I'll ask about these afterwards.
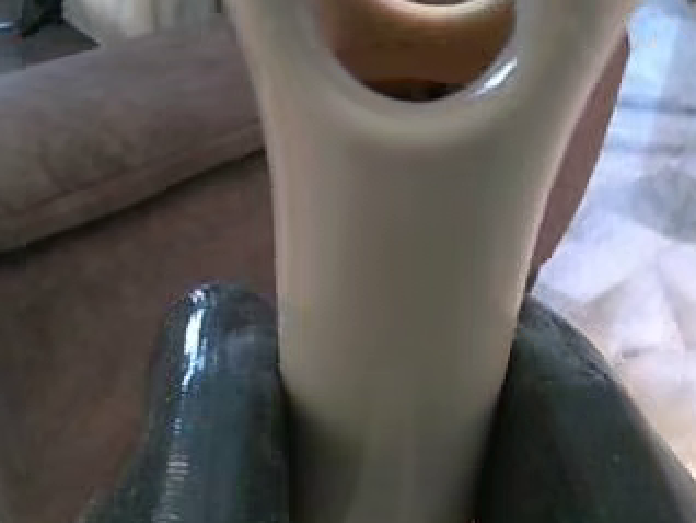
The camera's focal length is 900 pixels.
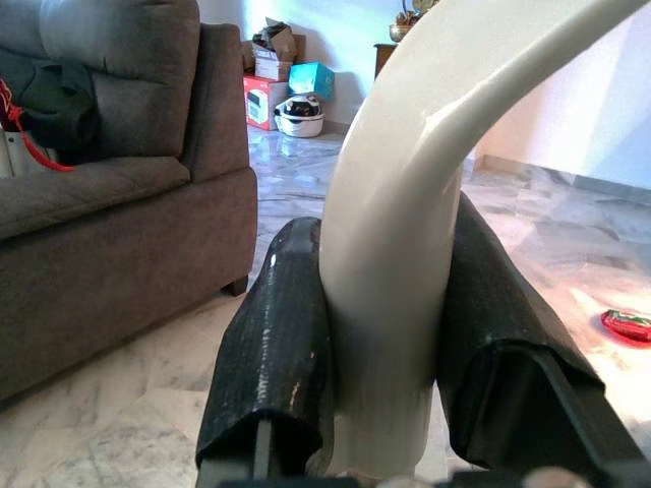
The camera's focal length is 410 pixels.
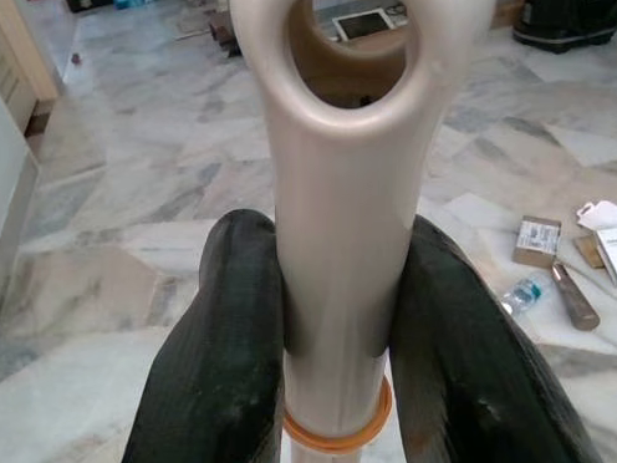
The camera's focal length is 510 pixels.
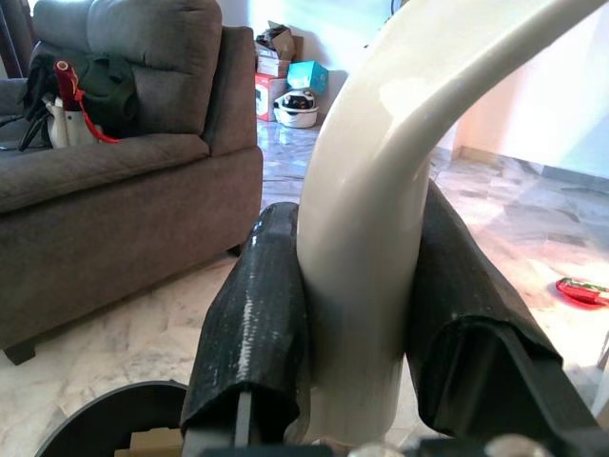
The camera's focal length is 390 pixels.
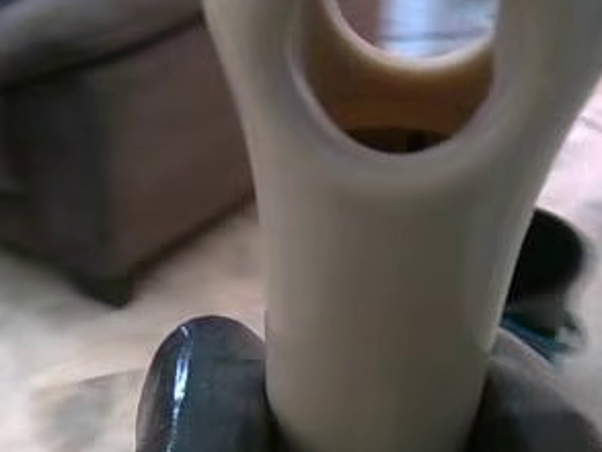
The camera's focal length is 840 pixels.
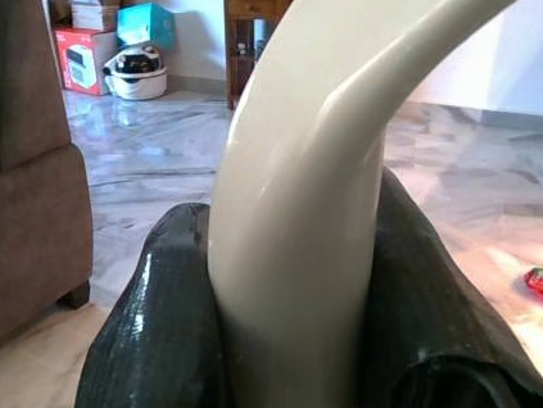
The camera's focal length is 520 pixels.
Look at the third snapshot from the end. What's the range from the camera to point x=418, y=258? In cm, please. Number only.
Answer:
6.9
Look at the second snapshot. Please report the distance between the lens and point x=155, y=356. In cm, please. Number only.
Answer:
111.5
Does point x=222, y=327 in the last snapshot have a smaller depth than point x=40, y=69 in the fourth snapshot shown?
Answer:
Yes.
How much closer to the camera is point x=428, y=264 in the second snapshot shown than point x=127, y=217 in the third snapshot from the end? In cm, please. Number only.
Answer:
95.8
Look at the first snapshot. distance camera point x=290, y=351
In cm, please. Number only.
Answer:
7.7
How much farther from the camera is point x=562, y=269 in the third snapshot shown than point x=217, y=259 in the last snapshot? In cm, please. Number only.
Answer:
100.6
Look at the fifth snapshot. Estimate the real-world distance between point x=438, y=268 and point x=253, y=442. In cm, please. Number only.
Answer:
2.3
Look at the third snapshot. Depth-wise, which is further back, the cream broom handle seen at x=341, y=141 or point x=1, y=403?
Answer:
point x=1, y=403
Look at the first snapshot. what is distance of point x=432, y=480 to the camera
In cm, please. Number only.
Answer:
8.2
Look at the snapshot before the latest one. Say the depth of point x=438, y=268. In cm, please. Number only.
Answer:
6.4
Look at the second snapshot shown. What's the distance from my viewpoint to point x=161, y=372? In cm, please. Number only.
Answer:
106.6
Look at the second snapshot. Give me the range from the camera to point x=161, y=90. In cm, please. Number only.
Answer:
92.1
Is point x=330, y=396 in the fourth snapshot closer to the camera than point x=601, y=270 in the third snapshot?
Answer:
Yes.
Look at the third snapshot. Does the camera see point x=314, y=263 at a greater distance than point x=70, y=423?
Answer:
No.
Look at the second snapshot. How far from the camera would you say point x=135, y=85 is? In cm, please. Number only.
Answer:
92.7
